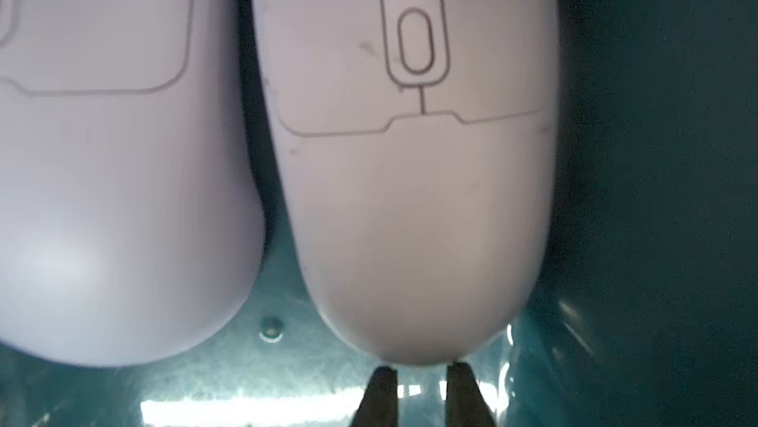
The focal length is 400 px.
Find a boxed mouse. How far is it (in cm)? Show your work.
Position in the image: (406, 148)
Endpoints: (267, 109), (559, 85)
Apparent size = √((559 − 267)² + (109 − 85)²) = 293 px
Real size ≈ 5.5 cm
Distance from the camera = focal length × real size ÷ apparent size = 400 × 5.5 ÷ 293 = 7.5 cm
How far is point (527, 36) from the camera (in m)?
0.07
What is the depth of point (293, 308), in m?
0.11
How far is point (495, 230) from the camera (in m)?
0.08
